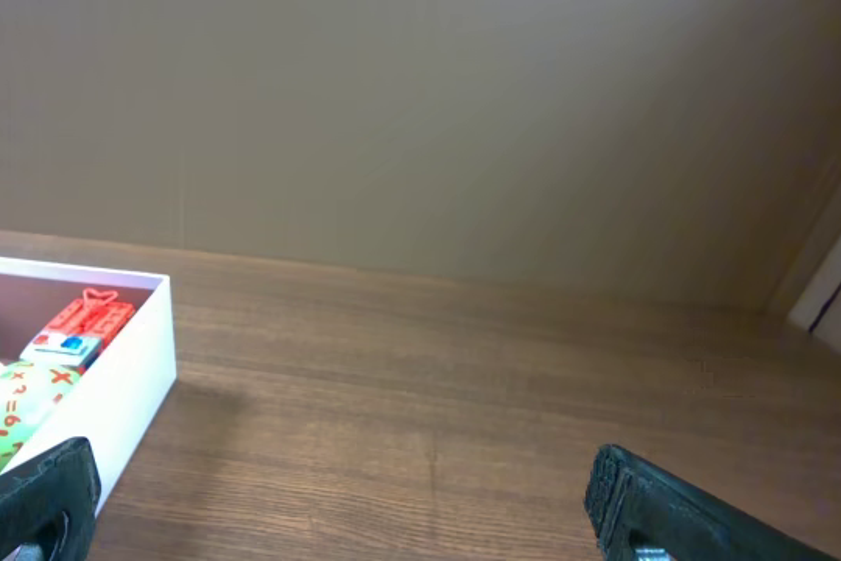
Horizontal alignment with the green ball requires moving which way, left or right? left
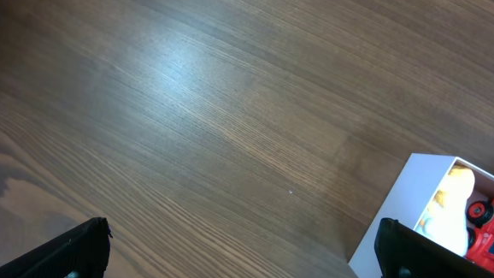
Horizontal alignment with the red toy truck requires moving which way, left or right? right
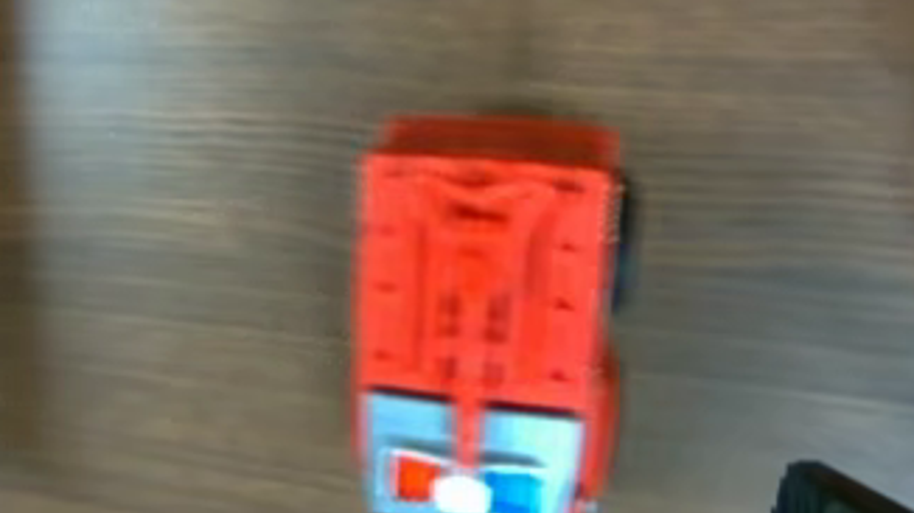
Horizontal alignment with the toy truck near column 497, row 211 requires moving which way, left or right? right
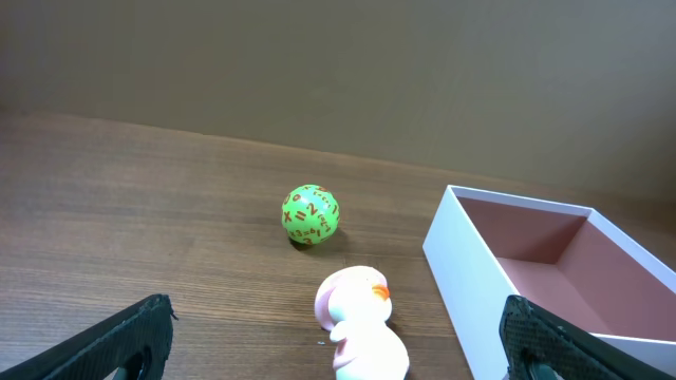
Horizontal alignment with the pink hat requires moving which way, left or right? right
